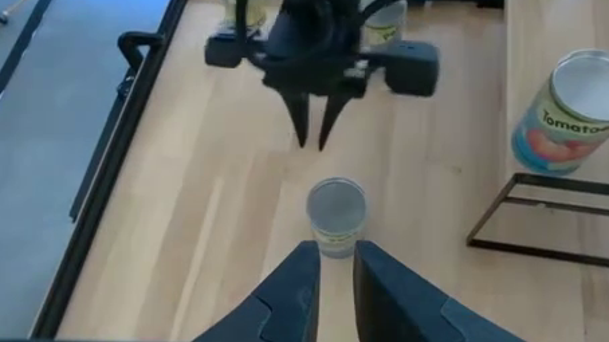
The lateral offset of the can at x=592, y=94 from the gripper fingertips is 22 centimeters right.
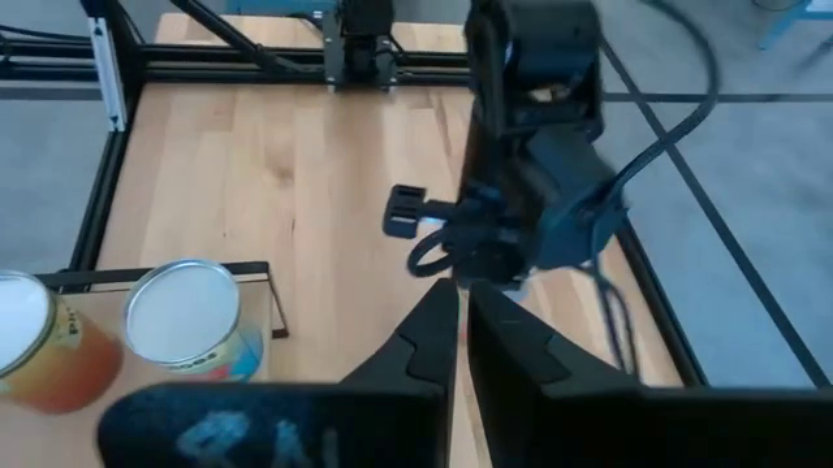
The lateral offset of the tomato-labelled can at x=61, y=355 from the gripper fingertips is 23 centimeters left.
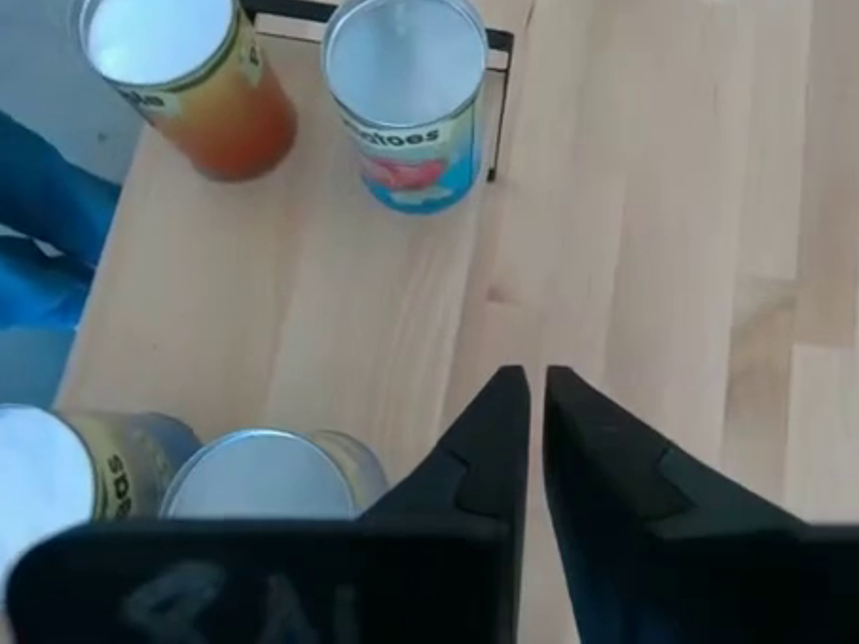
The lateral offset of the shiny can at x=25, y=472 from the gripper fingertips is 16 centimeters left.
